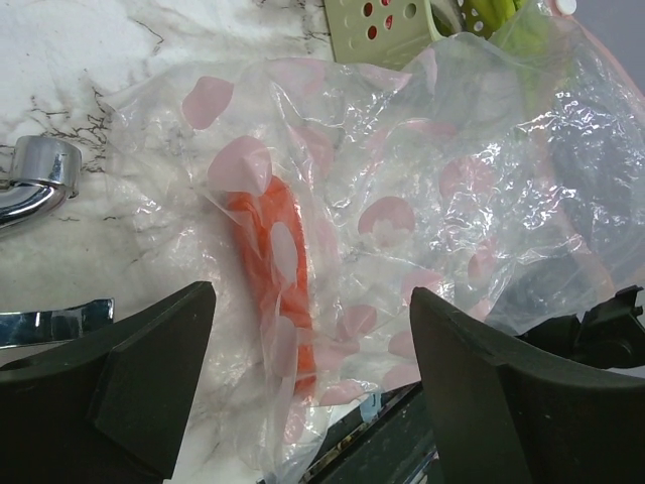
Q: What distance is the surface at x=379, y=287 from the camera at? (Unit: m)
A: ~0.173 m
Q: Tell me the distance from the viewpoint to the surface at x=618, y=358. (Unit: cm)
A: ~42.3 cm
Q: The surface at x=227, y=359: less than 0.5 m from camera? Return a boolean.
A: true
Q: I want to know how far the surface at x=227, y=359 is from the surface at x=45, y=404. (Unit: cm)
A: ~16.2 cm
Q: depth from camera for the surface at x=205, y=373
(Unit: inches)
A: ~8.2 in
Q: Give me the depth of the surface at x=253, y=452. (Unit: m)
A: ~0.228 m
